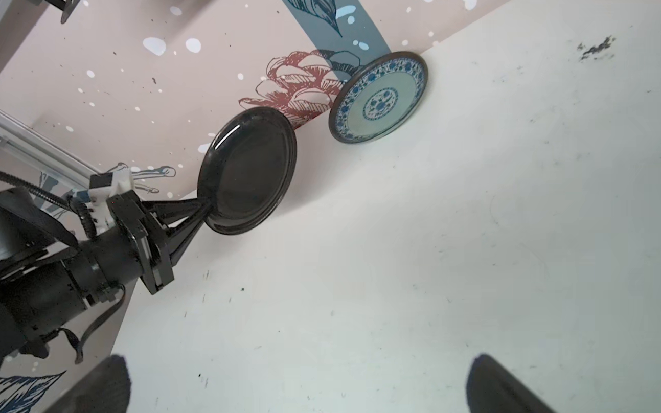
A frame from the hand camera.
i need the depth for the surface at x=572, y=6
375 mm
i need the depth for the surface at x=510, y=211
313 mm
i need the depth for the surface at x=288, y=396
353 mm
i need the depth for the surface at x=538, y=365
255 mm
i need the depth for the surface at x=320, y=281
396 mm
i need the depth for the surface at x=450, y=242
331 mm
